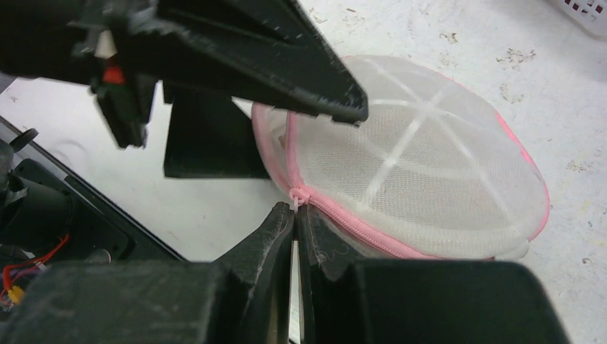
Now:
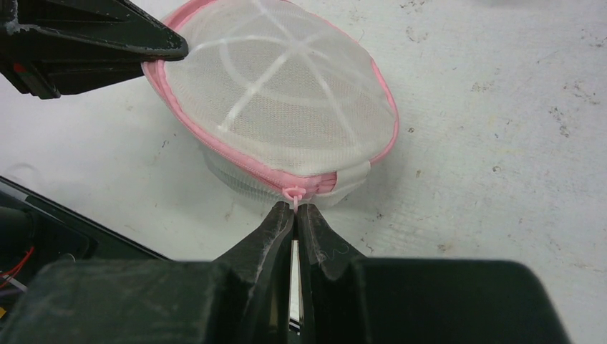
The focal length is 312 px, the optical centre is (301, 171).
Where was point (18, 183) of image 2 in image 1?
[59, 160]
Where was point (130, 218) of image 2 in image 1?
[175, 224]
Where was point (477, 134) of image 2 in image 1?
[568, 217]
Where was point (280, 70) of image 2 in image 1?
[416, 133]
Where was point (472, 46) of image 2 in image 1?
[571, 119]
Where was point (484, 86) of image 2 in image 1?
[582, 166]
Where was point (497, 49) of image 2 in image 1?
[600, 129]
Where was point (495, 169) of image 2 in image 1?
[585, 261]
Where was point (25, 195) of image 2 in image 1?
[64, 174]
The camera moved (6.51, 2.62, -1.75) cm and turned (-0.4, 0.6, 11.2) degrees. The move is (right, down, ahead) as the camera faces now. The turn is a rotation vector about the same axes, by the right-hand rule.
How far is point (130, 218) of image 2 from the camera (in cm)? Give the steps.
In image 1: (175, 224)
Lens distortion: small
Corrected for the turn = (175, 224) rotated by (0.4, -0.6, -11.2) degrees = (184, 246)
Disparity in x = 184 − 130 = 54 px
Pixels from centre = 184 − 301 = -117 px
Depth = (focal length × move right − pixels from centre × move ahead) / disparity = (312 × 6.51 − (-117) × (-1.75)) / 54 = (2031.12 − 204.75) / 54 = 1826.37 / 54 = 33.8 cm
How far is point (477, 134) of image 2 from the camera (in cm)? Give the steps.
In image 1: (568, 217)
Lens distortion: small
Corrected for the turn = (568, 217) rotated by (0.4, -0.6, -11.2) degrees = (566, 162)
Disparity in x = 566 − 477 = 89 px
Pixels from centre = 566 − 301 = 265 px
Depth = (focal length × move right − pixels from centre × move ahead) / disparity = (312 × 6.51 − 265 × (-1.75)) / 89 = (2031.12 − (-463.75)) / 89 = 2494.87 / 89 = 28.0 cm
